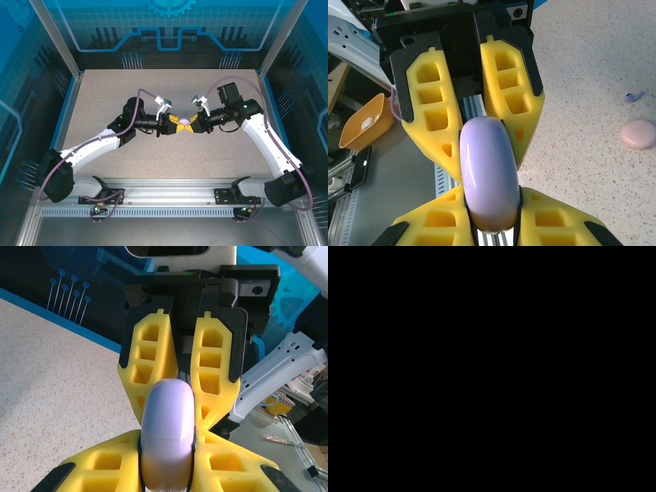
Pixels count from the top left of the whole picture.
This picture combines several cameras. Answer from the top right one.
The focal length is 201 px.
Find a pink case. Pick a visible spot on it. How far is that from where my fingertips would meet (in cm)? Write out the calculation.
Where the fingertips would meet: pixel (495, 199), depth ≈ 9.3 cm
Pink case: pixel (638, 134), depth ≈ 30.4 cm
Forward = object depth - fingertip depth = 30.4 - 9.3 = 21.1 cm
Right of the fingertips ≈ 22.1 cm
Down from the fingertips ≈ -2.0 cm
Total distance = √(forward² + right² + down²) = √(21.1² + 22.1² + (-2.0)²) = 30.6 cm
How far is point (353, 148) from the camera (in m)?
0.747
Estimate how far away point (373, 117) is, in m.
0.833
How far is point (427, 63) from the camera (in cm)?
9.7
